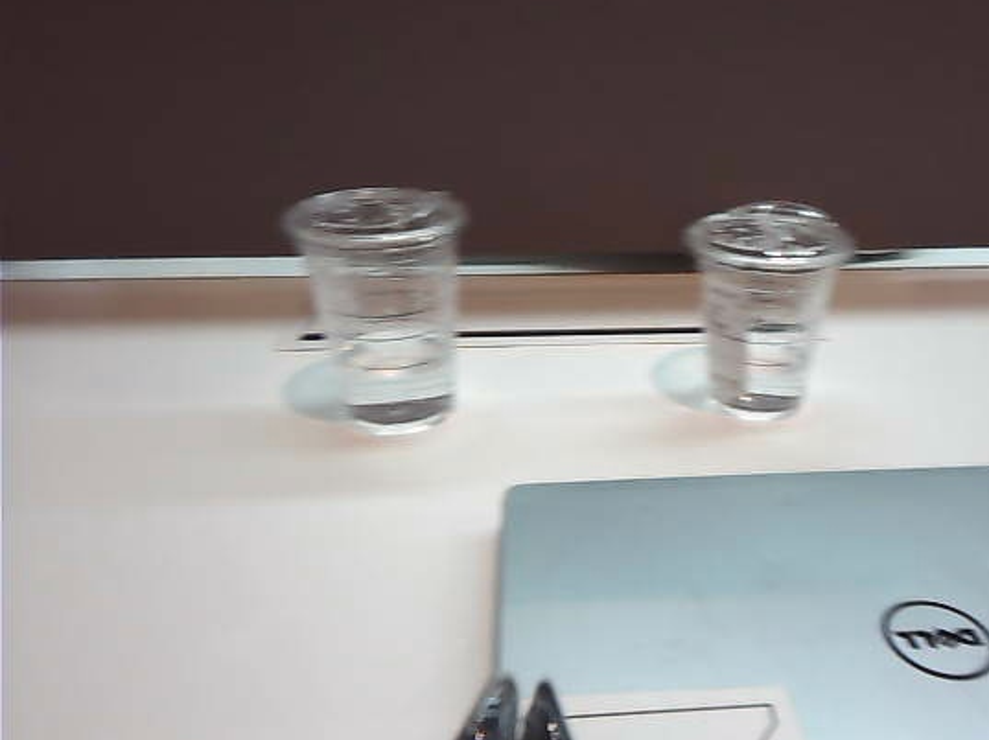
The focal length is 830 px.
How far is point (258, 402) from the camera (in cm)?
52.2
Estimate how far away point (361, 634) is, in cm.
34.2
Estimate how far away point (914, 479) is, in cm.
41.1
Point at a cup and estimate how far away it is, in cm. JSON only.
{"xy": [378, 245], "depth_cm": 42.8}
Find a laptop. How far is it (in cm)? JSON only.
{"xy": [964, 626], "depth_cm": 31.9}
